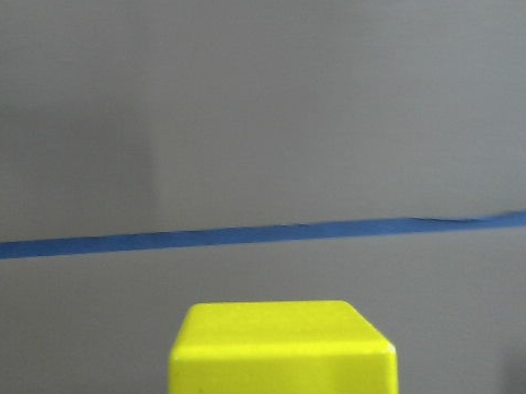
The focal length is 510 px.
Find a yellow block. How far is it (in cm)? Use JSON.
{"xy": [300, 369], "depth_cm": 11.8}
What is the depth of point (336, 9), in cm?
30.8
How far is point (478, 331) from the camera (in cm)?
29.5
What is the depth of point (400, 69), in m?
0.304
